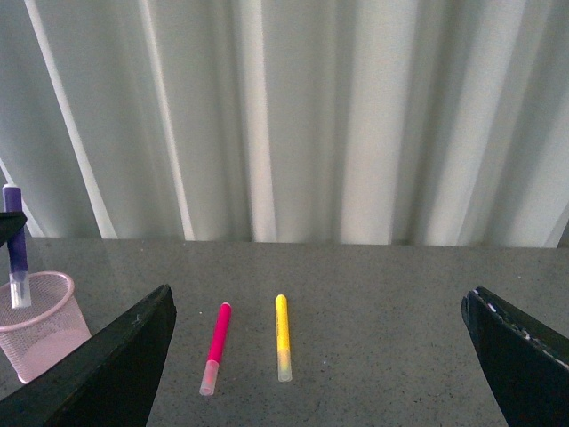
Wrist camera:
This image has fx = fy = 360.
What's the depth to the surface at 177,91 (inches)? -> I'd say 21 in.
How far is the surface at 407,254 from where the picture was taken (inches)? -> Roughly 24 in from the viewpoint.
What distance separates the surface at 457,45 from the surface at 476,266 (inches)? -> About 14 in.
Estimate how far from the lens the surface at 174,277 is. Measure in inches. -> About 22 in from the camera.
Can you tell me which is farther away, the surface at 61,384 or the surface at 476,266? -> The surface at 476,266 is farther.
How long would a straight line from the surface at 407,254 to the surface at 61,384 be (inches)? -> Estimated: 24 in.
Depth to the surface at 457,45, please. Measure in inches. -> Its depth is about 20 in.
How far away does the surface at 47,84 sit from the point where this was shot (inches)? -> About 22 in from the camera.
